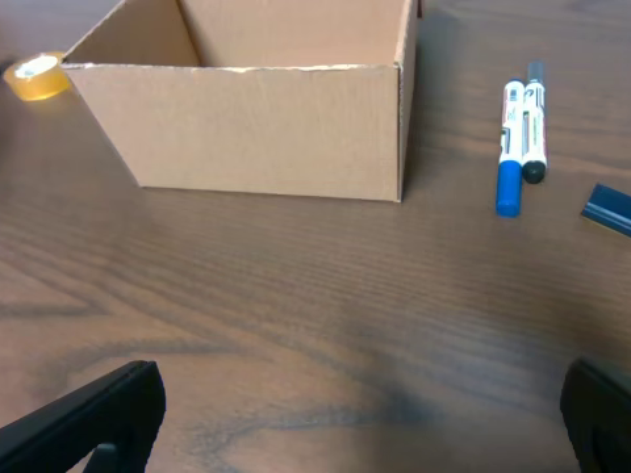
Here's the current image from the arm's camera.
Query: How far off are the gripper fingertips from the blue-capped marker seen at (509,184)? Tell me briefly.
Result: 21.0 centimeters away.
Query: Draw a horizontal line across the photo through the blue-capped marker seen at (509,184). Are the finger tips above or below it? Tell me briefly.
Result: In the photo, the finger tips are below the blue-capped marker seen at (509,184).
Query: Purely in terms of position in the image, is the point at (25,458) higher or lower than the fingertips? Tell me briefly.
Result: The point at (25,458) is lower in the image.
